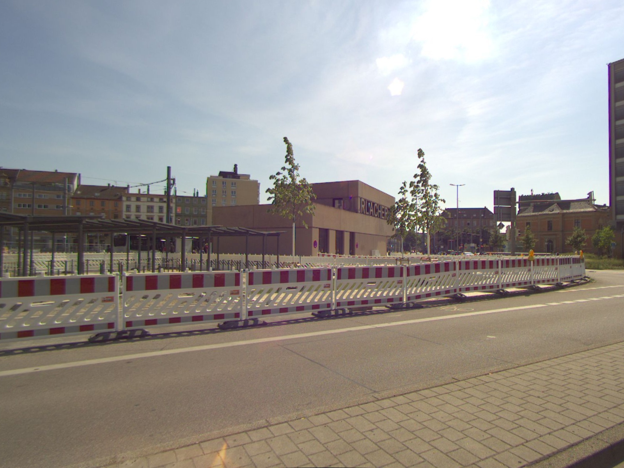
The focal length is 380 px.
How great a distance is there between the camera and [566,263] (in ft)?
52.3

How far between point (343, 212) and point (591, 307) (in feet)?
79.7

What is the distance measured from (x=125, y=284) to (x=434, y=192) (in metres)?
13.8

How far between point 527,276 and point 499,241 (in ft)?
222

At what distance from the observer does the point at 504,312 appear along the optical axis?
8.30m

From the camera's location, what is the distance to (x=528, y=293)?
39.2ft

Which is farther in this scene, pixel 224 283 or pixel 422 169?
pixel 422 169

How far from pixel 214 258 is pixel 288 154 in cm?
1310

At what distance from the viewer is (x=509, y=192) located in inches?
1156

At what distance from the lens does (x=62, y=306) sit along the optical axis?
1096 cm

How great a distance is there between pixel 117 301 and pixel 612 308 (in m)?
13.4

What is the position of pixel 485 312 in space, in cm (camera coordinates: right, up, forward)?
(387, -168, 838)

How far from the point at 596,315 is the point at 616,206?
8553 centimetres

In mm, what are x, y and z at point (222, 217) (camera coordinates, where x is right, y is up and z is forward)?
(-7056, 1254, 30690)

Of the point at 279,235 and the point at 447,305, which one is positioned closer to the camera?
the point at 447,305

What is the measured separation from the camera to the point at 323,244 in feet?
97.4

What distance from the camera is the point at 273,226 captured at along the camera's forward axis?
28419mm

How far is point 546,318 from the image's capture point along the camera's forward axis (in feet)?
24.9

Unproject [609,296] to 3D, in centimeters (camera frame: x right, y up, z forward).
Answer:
(879, -177, 1096)

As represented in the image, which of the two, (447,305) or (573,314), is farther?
(447,305)

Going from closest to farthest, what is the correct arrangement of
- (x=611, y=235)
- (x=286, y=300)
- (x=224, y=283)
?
(x=224, y=283)
(x=286, y=300)
(x=611, y=235)

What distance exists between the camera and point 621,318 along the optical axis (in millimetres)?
7385

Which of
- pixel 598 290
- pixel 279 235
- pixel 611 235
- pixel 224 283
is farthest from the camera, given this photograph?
pixel 611 235
